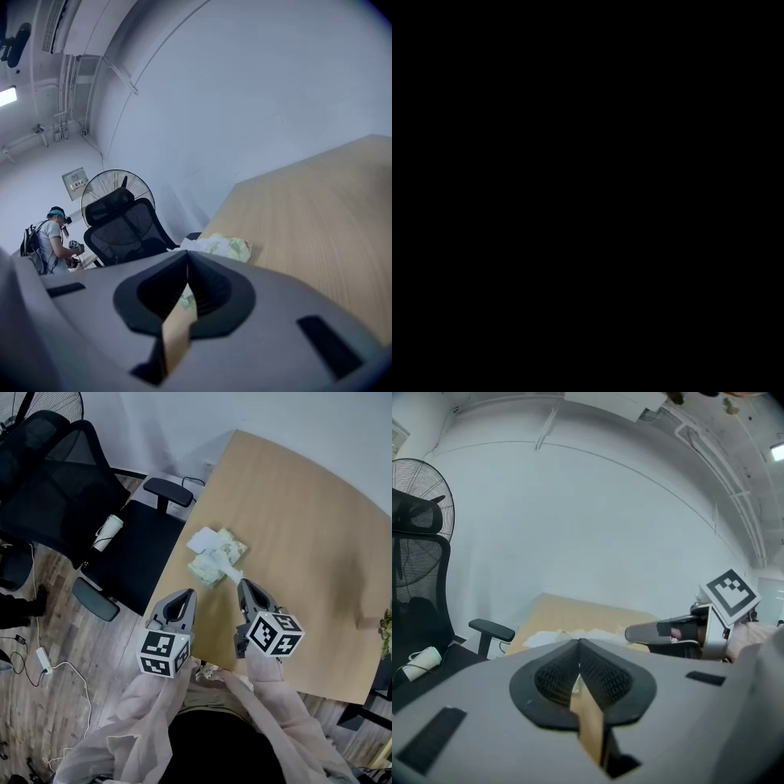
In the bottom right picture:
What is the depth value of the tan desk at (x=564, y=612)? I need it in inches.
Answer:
around 24.4 in
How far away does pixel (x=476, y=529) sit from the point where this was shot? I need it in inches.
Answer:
around 27.1 in
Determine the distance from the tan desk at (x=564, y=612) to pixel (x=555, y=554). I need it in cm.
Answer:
around 47.1 cm
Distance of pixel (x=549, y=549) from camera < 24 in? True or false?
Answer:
false
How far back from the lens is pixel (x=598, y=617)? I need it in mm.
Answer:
around 681 mm
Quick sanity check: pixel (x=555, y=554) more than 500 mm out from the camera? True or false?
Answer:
true
